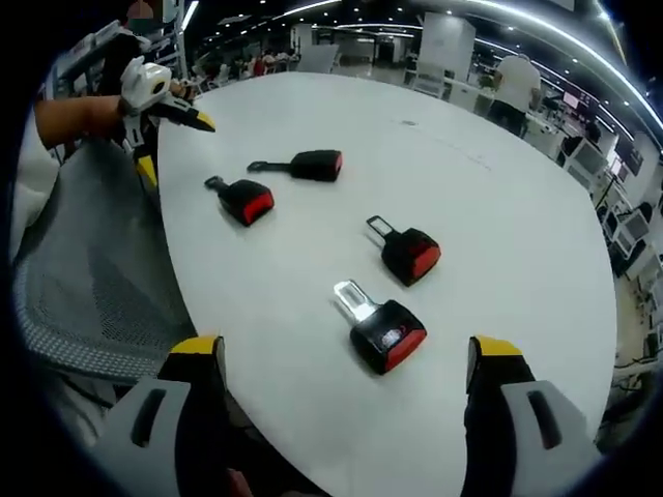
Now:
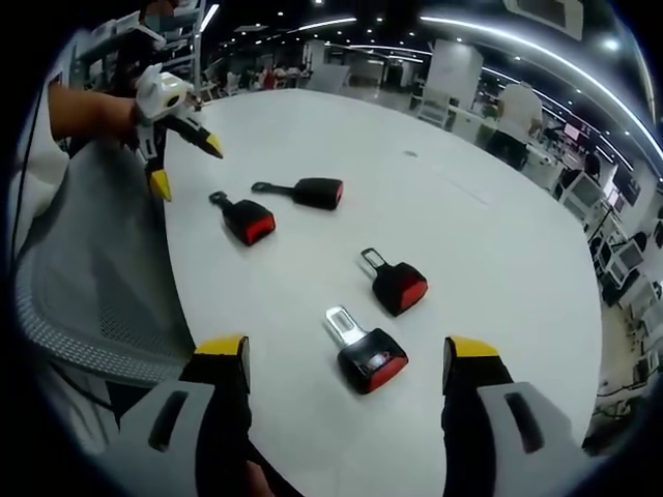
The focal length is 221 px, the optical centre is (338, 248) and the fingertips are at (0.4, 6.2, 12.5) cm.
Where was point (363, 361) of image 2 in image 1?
[377, 337]
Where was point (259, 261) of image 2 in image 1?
[259, 241]
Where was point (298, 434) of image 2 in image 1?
[312, 422]
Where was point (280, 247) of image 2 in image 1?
[280, 225]
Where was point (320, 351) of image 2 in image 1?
[331, 330]
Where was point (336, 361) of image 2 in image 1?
[348, 340]
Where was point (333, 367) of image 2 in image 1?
[345, 346]
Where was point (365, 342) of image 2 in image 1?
[378, 316]
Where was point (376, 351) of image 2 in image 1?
[391, 325]
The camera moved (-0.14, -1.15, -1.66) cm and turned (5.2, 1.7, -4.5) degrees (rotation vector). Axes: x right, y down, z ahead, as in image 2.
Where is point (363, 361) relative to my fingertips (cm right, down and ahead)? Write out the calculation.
Match in image 1: (377, 337)
Lens distortion: small
Without the rotation = (377, 337) rotated by (-5.2, -1.7, 4.5) degrees = (364, 363)
Parallax in y = 363 − 361 = 2 px, too small to triangulate
Estimated depth ≈ 17.6 cm
Right of the camera ≈ 2.2 cm
Down from the camera ≈ 10.0 cm
Offset = (right, down, depth) − fingertips = (2.2, 10.0, 17.6) − (0.4, 6.2, 12.5) = (1.8, 3.8, 5.1) cm
Between the fingers? no
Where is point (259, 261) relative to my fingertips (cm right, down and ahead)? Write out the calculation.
Match in image 1: (259, 241)
Lens distortion: small
Without the rotation = (259, 241) rotated by (-5.2, -1.7, 4.5) degrees = (252, 255)
Parallax in x = 252 − 259 = -7 px, too small to triangulate
Estimated depth ≈ 27.1 cm
Right of the camera ≈ -10.2 cm
Down from the camera ≈ 1.6 cm
Offset = (right, down, depth) − fingertips = (-10.2, 1.6, 27.1) − (0.4, 6.2, 12.5) = (-10.6, -4.6, 14.6) cm
Between the fingers? no
